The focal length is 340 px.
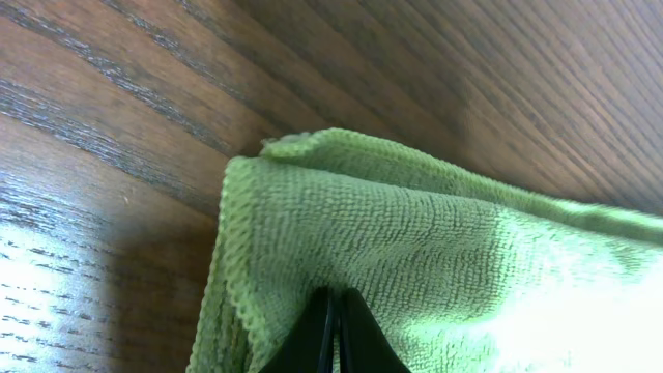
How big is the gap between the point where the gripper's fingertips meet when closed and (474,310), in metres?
0.051

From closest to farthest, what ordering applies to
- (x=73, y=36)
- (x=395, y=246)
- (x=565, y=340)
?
(x=73, y=36)
(x=395, y=246)
(x=565, y=340)

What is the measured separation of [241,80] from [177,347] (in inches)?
2.76

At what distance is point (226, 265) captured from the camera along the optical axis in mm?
81

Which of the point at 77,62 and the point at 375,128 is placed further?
the point at 375,128

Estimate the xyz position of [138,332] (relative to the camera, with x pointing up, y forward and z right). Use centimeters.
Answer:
(-3.5, 8.1, -4.8)

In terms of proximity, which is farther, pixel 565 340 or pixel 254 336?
pixel 565 340

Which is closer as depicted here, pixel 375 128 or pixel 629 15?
pixel 375 128

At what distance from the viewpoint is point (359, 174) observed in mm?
95

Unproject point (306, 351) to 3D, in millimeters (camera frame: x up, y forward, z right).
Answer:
(-29, 60, -5)

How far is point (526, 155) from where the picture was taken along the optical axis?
0.439 feet

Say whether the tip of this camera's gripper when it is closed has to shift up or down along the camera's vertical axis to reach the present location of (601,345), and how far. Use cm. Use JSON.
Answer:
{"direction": "down", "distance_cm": 4.3}

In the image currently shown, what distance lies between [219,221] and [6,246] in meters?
0.042

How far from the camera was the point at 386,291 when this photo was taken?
99 millimetres

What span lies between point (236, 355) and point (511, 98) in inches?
4.98

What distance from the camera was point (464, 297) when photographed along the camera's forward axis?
0.109m

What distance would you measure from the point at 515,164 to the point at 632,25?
9.8 cm

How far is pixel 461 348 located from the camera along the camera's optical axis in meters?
0.118

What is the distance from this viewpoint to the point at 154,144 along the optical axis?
0.078m

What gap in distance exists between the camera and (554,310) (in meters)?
0.132

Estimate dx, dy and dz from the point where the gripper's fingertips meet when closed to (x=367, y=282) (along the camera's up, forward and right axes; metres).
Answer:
(0.007, 0.001, 0.010)

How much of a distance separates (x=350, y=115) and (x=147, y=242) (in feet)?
0.207

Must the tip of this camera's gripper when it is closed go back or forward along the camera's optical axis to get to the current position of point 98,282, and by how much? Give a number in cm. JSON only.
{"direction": "back", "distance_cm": 1.9}

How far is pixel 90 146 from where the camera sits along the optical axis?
7.3 centimetres

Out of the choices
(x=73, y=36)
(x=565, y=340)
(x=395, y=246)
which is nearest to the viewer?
(x=73, y=36)

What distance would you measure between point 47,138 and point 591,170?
0.649ft

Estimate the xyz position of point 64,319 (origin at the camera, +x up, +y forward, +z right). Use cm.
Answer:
(-3.0, 7.4, -6.0)
